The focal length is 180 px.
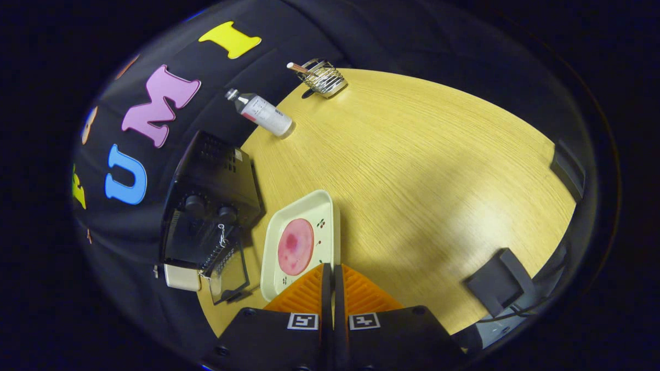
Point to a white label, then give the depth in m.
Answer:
(264, 114), 0.354 m

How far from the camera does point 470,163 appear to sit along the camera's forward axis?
0.157m

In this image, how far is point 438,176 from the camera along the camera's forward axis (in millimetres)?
178

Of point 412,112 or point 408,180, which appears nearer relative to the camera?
point 408,180

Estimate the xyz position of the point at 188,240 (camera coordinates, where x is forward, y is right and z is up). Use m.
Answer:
(0.383, -0.418, -0.177)

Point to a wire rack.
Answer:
[217, 253]

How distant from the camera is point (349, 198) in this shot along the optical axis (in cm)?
23.9

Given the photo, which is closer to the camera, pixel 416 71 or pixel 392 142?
pixel 392 142

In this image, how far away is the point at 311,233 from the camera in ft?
0.643

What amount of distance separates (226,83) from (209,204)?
609 millimetres

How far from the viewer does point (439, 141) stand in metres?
0.191

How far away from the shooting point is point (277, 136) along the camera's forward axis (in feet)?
1.362

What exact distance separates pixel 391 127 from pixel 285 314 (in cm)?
27.6

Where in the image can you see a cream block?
[182, 277]

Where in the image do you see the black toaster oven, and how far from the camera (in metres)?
[212,171], 0.277 metres

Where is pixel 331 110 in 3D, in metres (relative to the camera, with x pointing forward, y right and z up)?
(0.358, 0.002, 0.187)

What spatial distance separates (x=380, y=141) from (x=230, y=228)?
0.330 meters

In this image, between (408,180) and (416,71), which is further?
(416,71)

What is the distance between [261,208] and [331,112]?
0.907 feet

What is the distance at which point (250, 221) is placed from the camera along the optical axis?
0.332 metres

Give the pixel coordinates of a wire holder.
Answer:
(322, 77)

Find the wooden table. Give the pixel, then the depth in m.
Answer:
(425, 171), 0.190 m

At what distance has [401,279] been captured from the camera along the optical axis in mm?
154
